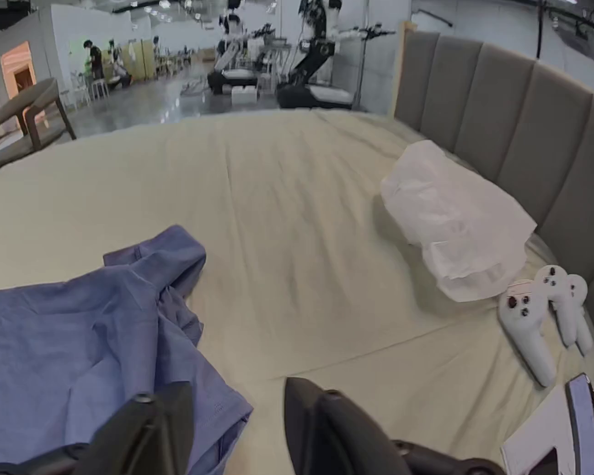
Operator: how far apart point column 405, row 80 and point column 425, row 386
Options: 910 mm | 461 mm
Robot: 910 mm
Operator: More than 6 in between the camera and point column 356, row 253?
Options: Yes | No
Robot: Yes
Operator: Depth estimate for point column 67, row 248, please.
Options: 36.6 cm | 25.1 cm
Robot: 25.1 cm
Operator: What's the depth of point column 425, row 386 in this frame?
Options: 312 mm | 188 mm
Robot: 188 mm
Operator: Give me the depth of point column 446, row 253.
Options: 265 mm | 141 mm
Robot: 265 mm
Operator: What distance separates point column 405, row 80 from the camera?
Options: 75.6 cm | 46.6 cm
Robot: 75.6 cm
